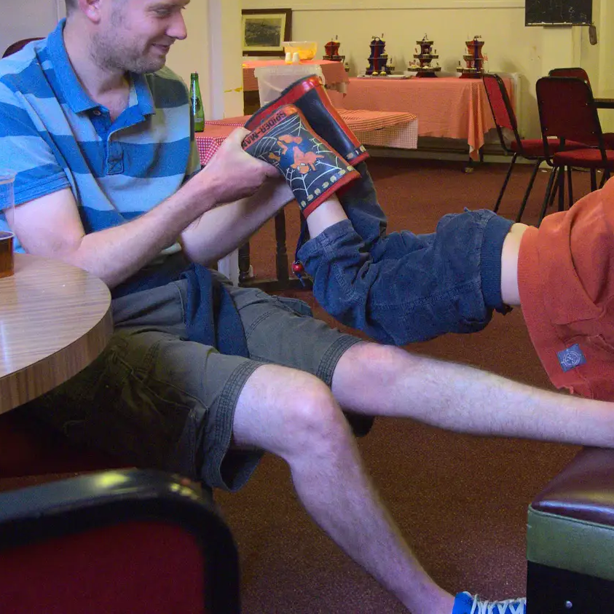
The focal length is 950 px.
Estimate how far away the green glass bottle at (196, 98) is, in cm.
339.0
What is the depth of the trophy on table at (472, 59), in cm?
765.6
